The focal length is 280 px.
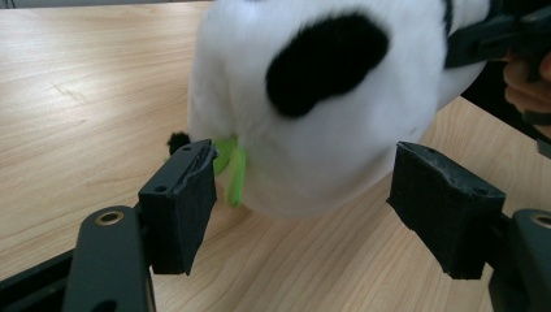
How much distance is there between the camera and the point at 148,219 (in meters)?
0.069

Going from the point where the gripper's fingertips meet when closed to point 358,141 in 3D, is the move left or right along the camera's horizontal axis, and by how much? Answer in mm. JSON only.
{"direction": "right", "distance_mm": 29}

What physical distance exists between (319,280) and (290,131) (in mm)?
106

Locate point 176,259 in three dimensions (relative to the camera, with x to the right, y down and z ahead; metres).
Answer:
(-0.026, 0.027, 0.072)

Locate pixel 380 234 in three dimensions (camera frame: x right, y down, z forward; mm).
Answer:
(81, 61, 218)

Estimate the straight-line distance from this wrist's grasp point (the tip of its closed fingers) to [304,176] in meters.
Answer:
0.026

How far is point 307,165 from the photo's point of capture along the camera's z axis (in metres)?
0.133

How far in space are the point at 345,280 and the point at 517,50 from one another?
0.584ft

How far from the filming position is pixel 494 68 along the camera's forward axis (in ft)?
1.826

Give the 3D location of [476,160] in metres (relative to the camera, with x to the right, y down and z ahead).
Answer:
(0.242, 0.005, 0.338)

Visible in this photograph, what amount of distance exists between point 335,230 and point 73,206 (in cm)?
17.2

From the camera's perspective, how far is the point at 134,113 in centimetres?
23.3

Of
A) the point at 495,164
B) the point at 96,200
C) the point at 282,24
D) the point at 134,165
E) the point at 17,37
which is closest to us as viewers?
the point at 282,24

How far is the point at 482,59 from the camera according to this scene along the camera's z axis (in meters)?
0.175

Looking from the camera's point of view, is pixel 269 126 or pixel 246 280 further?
pixel 246 280

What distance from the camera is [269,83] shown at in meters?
0.116

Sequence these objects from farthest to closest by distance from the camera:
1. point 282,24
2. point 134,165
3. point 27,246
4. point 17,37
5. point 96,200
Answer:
point 17,37 → point 134,165 → point 96,200 → point 27,246 → point 282,24

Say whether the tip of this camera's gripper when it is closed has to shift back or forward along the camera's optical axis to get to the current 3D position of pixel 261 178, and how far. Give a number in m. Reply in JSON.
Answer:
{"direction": "forward", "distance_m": 0.028}

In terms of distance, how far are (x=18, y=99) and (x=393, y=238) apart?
0.994 ft

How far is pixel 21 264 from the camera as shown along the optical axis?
0.459 feet

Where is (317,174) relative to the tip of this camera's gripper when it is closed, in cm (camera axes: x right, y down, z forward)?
(1.1, 0.7, 2.5)

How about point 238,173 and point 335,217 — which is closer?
point 238,173

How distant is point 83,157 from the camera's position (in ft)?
0.627

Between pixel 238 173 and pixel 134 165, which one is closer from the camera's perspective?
pixel 238 173

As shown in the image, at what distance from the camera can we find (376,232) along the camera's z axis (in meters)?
0.219

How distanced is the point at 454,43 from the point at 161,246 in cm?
18.8

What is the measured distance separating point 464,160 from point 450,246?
0.312m
